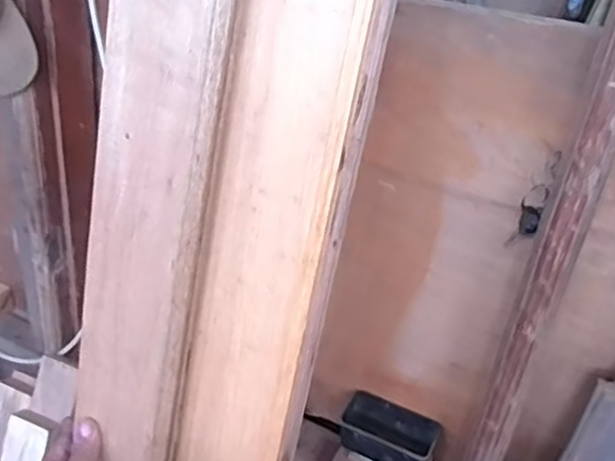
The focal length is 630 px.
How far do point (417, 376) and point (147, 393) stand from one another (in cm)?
48.8

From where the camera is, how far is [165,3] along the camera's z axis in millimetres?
468

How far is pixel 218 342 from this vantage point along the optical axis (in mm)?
585

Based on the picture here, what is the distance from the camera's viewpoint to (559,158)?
0.655 metres

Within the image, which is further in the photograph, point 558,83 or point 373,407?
point 373,407

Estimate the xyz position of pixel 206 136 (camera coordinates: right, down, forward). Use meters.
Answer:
(-0.080, -0.074, 0.494)

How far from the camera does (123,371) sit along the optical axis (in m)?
0.587

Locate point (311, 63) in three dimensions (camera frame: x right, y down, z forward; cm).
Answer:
(0.3, -12.7, 47.9)

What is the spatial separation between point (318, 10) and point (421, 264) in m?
0.496

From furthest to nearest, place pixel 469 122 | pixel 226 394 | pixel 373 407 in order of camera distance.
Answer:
pixel 373 407
pixel 469 122
pixel 226 394

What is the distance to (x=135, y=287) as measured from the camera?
55.5 centimetres

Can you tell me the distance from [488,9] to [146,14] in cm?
39.9

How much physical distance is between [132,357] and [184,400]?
0.248 feet

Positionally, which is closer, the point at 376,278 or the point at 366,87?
the point at 366,87

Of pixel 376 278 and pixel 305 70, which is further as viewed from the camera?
pixel 376 278

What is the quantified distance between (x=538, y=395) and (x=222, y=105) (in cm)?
64.1

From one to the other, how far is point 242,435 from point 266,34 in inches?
14.57

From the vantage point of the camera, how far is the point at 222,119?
1.649ft

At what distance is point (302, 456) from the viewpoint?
3.395ft

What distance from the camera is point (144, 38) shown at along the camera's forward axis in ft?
1.580

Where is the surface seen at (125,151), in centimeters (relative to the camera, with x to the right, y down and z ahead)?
(-15.1, -6.5, 51.8)

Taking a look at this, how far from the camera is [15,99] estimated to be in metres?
0.916

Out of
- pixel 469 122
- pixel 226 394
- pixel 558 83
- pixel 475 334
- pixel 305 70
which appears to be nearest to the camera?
pixel 305 70
